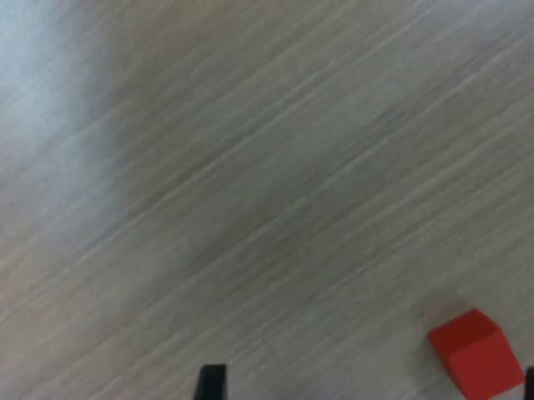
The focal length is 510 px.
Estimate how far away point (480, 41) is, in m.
0.22
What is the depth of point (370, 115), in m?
0.22
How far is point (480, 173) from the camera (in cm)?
22.7
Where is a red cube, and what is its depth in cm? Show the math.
Location: (471, 346)
Edges: (448, 371), (507, 341)
Size in the image = √((507 − 448)² + (371 − 341)²) = 66 px
Physical size ≈ 2.7 cm
Depth = focal length × physical size / size in the image = 510 × 2.7 / 66 = 20.9 cm
